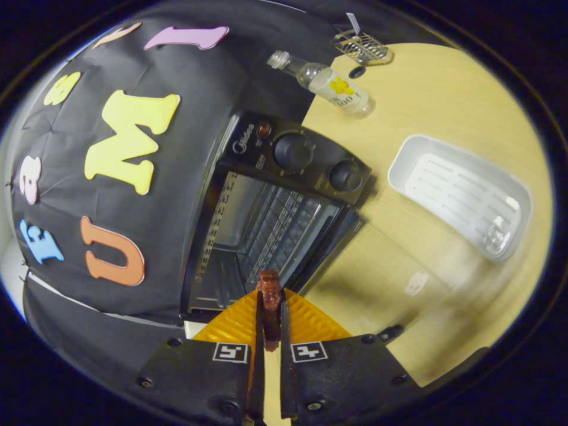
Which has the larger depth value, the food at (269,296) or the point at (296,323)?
the food at (269,296)
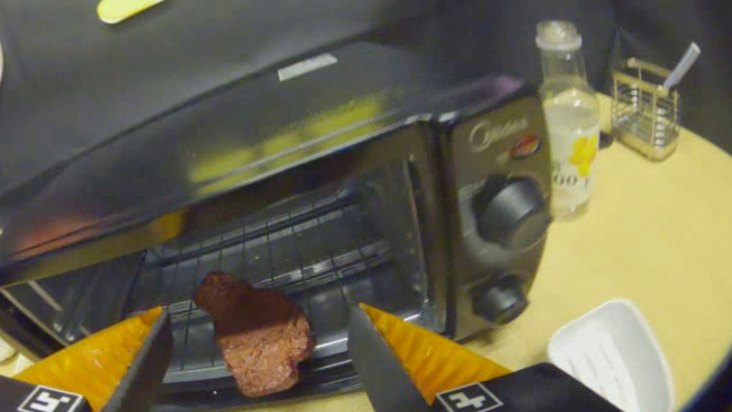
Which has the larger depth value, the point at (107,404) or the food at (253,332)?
the food at (253,332)
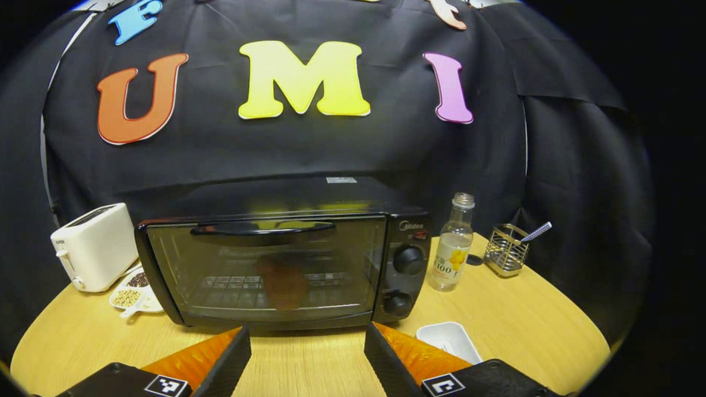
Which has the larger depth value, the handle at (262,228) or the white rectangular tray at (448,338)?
the white rectangular tray
